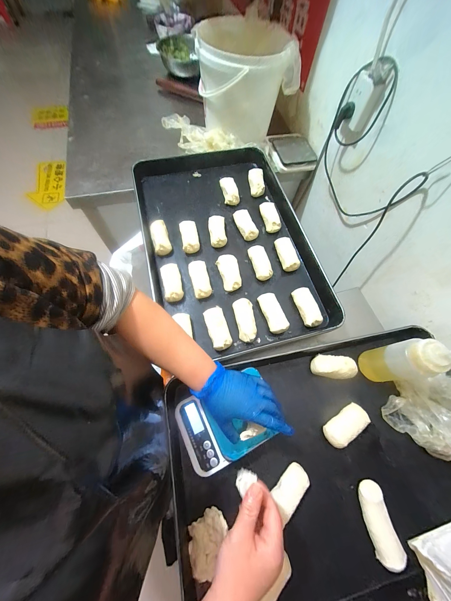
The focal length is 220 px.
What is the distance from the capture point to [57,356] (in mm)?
175

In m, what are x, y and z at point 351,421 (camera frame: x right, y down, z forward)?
(0.247, 0.237, 0.428)

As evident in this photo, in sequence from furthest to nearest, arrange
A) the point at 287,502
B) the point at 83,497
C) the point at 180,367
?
the point at 287,502 → the point at 180,367 → the point at 83,497

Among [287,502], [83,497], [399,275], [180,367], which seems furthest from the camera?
[399,275]

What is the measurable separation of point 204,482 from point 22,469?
1.281ft

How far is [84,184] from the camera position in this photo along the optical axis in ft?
2.237

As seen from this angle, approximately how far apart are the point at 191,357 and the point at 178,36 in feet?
3.855

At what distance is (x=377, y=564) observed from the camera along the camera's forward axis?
0.361 meters

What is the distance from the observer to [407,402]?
447mm

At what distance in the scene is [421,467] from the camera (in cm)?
41.7

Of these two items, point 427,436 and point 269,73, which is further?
point 269,73

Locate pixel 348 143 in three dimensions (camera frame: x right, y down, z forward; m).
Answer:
(0.334, -0.425, 0.589)

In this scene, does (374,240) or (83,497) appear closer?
(83,497)

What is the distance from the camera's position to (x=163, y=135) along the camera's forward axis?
0.803m

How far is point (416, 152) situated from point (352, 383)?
50.5 cm

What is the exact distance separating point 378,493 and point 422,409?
18.7 cm

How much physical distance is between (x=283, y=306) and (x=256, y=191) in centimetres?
35.9

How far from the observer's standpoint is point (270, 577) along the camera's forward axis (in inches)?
9.37

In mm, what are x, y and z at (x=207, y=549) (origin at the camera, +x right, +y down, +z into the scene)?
(-29, 392, 342)

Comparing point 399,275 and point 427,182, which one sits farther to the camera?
point 399,275

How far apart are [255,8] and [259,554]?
1.221m

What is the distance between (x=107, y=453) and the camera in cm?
18.8

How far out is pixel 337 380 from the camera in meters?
0.487
